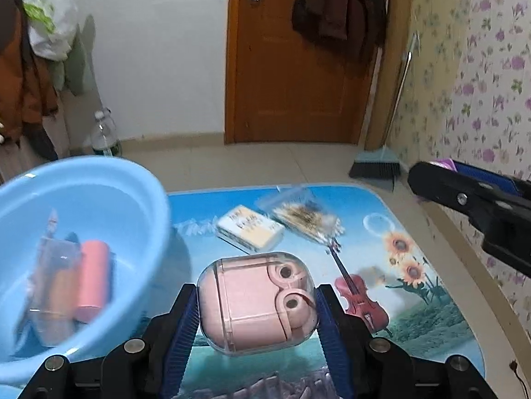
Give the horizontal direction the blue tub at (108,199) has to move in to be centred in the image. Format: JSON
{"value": "right"}
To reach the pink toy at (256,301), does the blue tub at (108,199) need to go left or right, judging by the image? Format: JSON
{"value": "right"}
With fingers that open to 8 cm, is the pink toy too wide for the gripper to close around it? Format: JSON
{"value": false}
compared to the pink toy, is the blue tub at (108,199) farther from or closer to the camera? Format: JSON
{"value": "farther"}
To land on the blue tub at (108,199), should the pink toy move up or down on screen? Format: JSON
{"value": "up"}
